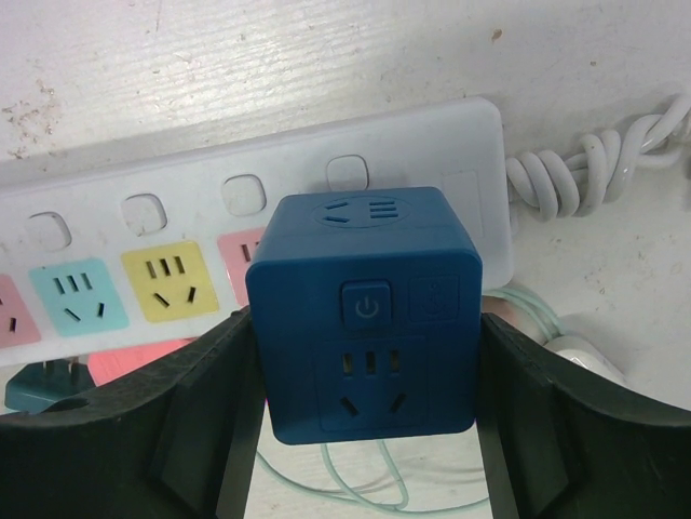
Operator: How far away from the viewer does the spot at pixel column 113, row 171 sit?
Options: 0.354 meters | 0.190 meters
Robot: 0.190 meters
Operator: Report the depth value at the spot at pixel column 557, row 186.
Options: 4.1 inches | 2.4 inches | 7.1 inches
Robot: 7.1 inches
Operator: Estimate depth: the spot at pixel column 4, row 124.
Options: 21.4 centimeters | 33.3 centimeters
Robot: 21.4 centimeters
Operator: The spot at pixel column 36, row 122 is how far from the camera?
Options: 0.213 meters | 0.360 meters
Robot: 0.213 meters
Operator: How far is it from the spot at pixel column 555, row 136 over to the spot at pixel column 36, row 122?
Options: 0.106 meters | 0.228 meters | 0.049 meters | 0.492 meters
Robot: 0.228 meters
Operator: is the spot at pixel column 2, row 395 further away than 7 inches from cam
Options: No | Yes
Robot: Yes
